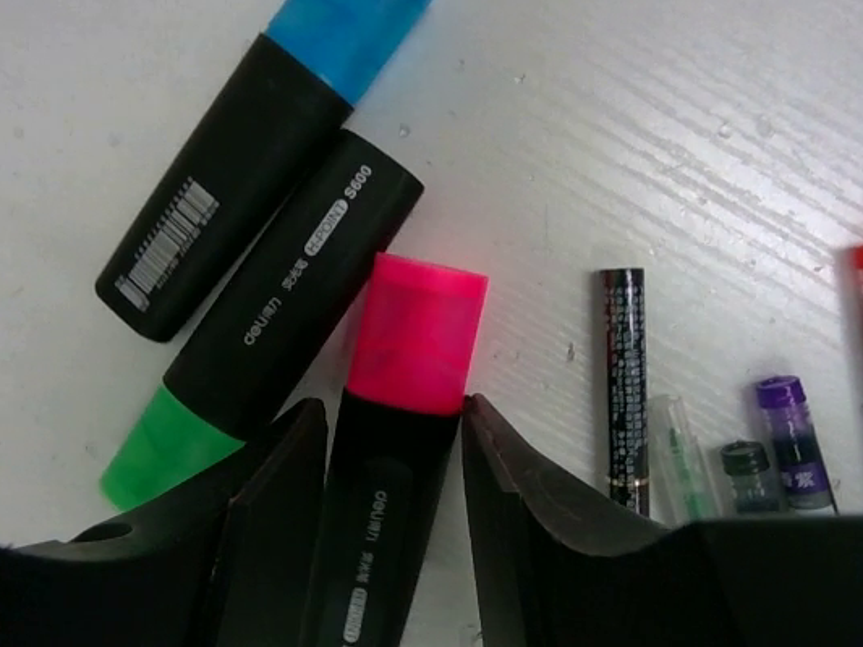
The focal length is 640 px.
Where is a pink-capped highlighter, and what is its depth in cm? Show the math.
Pixel: (416, 332)
Edge pixels: (331, 464), (440, 489)
Span in the image = sqrt((440 - 331)^2 + (489 - 464)^2) = 112 px
Actual span: about 2.5 cm
Depth = focal length * actual span / span in the image = 640 * 2.5 / 112 = 14.3 cm
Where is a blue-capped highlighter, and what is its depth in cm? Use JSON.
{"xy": [267, 178], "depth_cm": 14.3}
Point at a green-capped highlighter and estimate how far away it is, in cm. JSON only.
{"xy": [276, 332], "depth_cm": 14.6}
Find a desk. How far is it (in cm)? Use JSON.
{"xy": [705, 97], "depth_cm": 14.2}
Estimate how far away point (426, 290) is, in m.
0.132
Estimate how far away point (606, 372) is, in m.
0.146
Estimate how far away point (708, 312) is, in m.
0.146
